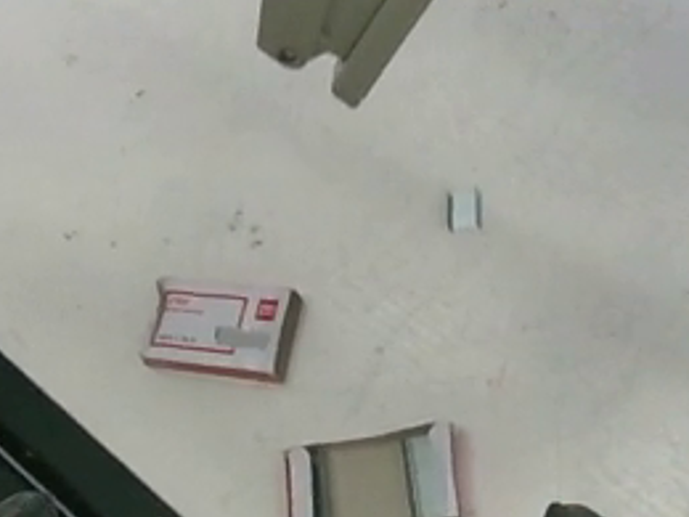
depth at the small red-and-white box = 45.1 cm
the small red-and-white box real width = 3.9 cm
